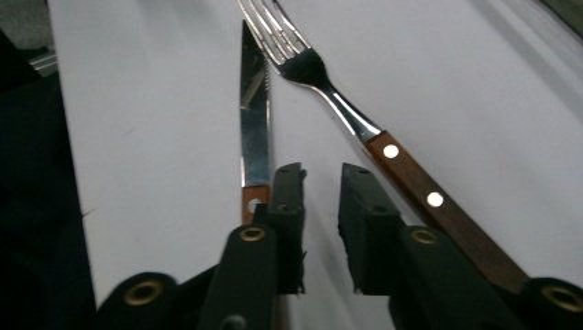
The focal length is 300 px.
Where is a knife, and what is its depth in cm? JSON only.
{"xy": [253, 101], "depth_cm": 15.3}
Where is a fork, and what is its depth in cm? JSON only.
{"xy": [294, 58], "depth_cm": 16.3}
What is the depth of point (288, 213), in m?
0.07
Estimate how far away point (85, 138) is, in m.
0.16
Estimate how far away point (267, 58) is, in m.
0.17
